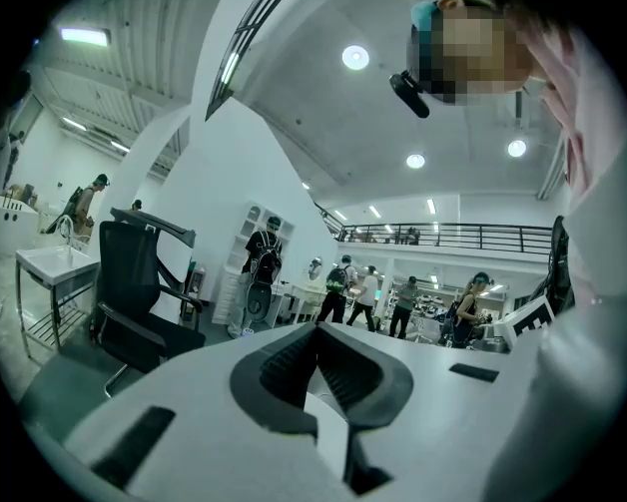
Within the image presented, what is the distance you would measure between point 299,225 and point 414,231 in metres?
4.447

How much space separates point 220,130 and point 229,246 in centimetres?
202.8

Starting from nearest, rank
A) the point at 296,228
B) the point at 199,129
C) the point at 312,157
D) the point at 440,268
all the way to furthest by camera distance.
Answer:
1. the point at 199,129
2. the point at 296,228
3. the point at 440,268
4. the point at 312,157

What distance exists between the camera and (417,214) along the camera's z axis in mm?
6479

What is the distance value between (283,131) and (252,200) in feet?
15.789

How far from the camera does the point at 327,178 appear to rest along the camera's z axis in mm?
6790

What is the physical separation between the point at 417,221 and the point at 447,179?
117.39 inches

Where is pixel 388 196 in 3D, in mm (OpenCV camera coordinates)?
(3542, -2583, 6374)

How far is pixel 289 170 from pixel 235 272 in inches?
90.46

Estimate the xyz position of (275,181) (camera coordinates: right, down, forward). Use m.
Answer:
(-0.748, -1.358, 2.706)

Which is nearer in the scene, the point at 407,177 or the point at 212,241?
the point at 212,241

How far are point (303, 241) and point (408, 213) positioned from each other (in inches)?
248.05

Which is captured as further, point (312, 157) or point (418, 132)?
point (312, 157)

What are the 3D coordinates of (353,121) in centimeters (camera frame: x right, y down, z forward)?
(134.1, -432.3, 395.6)

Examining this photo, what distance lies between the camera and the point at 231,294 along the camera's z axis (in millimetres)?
1842

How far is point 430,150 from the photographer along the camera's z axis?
366.1cm

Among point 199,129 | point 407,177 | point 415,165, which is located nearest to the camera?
point 199,129

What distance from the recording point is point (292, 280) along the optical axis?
10.364 feet

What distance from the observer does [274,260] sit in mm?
1784

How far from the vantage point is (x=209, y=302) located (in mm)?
2100

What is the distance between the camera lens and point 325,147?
537.0 centimetres

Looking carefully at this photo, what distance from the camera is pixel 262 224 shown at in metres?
2.416

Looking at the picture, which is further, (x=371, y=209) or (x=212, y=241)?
(x=371, y=209)
